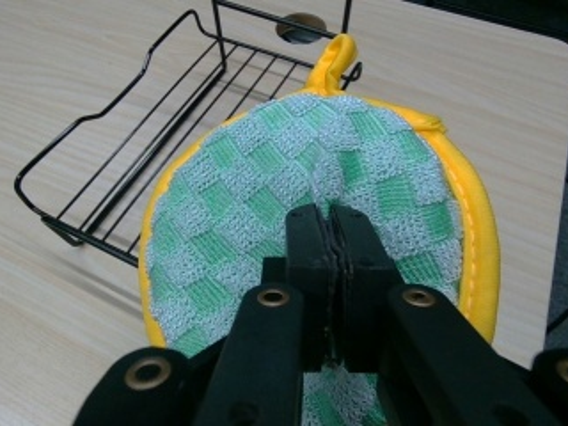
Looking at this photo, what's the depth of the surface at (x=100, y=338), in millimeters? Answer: 233 millimeters.
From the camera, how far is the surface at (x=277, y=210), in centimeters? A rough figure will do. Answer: 13 centimeters.
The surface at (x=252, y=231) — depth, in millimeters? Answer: 127 millimeters.
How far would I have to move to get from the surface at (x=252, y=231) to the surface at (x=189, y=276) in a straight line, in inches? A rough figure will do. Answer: 1 inch.
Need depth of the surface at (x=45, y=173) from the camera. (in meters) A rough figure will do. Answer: 0.30 meters.
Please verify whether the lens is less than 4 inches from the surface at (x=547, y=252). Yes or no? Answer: No.
